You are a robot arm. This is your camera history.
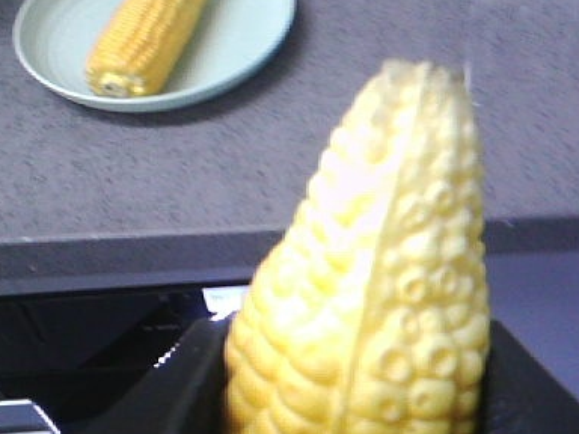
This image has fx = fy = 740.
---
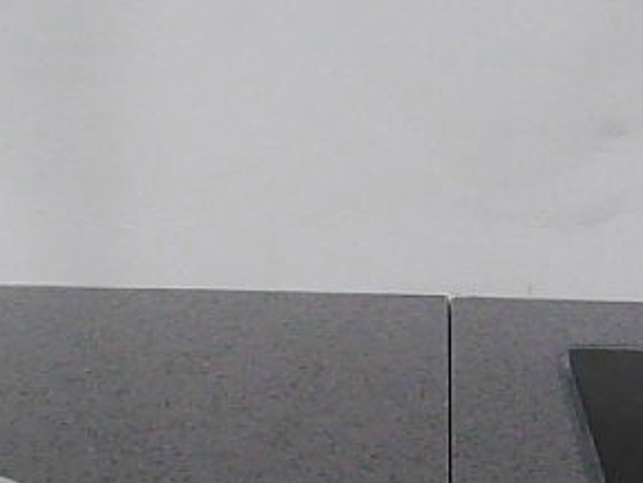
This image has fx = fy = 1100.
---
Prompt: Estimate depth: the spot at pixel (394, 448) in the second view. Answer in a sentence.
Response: The estimated depth of the spot at pixel (394, 448) in the second view from the camera is 0.450 metres.

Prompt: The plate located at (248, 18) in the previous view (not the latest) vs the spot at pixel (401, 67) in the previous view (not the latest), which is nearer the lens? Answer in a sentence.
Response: Depth-wise, of the plate located at (248, 18) in the previous view (not the latest) and the spot at pixel (401, 67) in the previous view (not the latest), the nearer is the spot at pixel (401, 67) in the previous view (not the latest).

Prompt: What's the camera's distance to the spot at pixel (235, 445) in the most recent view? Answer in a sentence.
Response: The distance between the lens and the spot at pixel (235, 445) in the most recent view is 0.453 metres.

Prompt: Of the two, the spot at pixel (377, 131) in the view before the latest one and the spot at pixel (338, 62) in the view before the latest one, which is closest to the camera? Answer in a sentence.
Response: The spot at pixel (377, 131) in the view before the latest one and the spot at pixel (338, 62) in the view before the latest one differ in depth, and the closer of them is the spot at pixel (377, 131) in the view before the latest one.

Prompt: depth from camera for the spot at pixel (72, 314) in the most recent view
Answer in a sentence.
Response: The camera sees the spot at pixel (72, 314) in the most recent view at a depth of 0.613 metres.

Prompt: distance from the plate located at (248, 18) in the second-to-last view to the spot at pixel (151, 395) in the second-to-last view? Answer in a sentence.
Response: Taking depth into account, the plate located at (248, 18) in the second-to-last view and the spot at pixel (151, 395) in the second-to-last view are 0.501 metres apart.

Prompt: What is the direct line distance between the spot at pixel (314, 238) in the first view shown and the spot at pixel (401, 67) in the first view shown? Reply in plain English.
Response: Straight-line distance, the spot at pixel (314, 238) in the first view shown to the spot at pixel (401, 67) in the first view shown: 0.027 metres.

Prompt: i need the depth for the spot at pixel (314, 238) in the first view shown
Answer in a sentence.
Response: From where the picture was taken, the spot at pixel (314, 238) in the first view shown is about 0.097 metres away.

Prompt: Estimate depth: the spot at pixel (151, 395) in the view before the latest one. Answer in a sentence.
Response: The scene depth at the spot at pixel (151, 395) in the view before the latest one is 0.093 metres.

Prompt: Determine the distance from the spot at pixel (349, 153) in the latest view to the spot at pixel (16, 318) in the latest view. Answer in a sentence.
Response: The distance of the spot at pixel (349, 153) in the latest view from the spot at pixel (16, 318) in the latest view is about 0.214 metres.

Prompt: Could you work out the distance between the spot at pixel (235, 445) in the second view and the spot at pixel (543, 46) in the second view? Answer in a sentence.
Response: Measured point to point, the spot at pixel (235, 445) in the second view and the spot at pixel (543, 46) in the second view are 0.311 metres apart.

